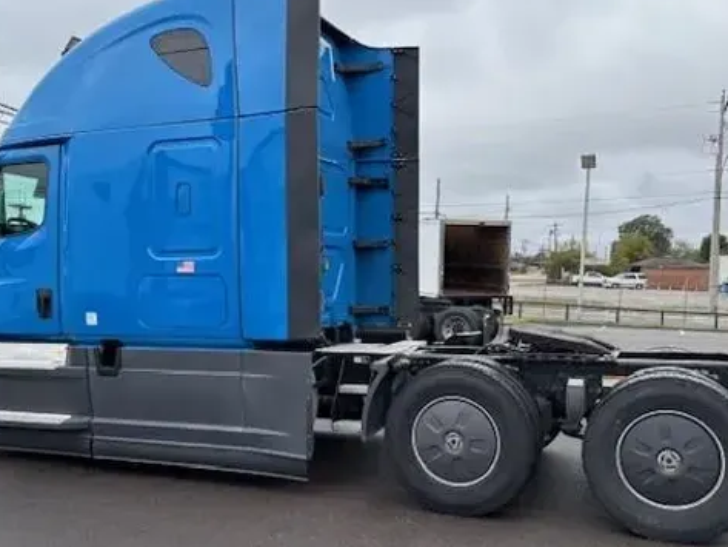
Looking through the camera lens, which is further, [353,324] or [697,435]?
[353,324]

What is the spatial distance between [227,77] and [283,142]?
69cm

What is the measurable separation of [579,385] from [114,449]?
138 inches

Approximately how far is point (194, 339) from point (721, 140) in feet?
148

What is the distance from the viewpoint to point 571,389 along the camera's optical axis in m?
5.27

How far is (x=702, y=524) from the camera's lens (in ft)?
15.8

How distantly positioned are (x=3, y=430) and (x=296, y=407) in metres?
2.72

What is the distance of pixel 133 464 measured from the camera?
6565 mm

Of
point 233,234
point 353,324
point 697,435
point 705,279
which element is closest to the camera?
point 697,435

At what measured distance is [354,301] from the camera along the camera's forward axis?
288 inches

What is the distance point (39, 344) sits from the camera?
640cm

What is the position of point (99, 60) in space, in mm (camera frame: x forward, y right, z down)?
(6164, -2053, -1646)

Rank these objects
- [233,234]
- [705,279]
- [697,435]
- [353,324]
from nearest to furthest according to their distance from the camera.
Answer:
[697,435] → [233,234] → [353,324] → [705,279]

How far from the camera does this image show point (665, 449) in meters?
4.91

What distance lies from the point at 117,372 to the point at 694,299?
54622 millimetres

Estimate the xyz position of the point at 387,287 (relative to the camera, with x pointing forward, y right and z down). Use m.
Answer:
(7.45, 0.21, 0.13)

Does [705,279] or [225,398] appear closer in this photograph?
[225,398]

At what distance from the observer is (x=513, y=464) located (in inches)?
203

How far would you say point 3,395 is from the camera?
21.2 ft

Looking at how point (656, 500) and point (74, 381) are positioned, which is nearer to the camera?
point (656, 500)

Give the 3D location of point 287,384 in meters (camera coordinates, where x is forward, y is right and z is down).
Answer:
(5.61, -0.55, 0.79)

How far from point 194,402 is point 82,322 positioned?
46.3 inches

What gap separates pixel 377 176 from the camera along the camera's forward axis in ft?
24.0
